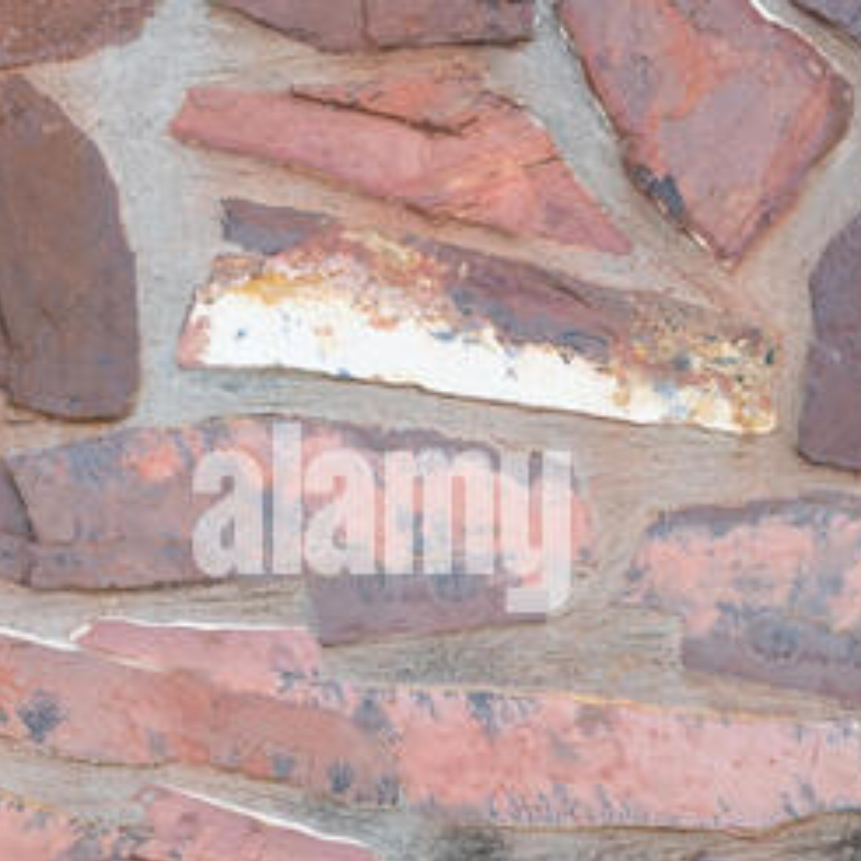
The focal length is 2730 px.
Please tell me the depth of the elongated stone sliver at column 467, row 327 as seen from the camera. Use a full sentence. The elongated stone sliver at column 467, row 327 is at a depth of 125.1 centimetres.
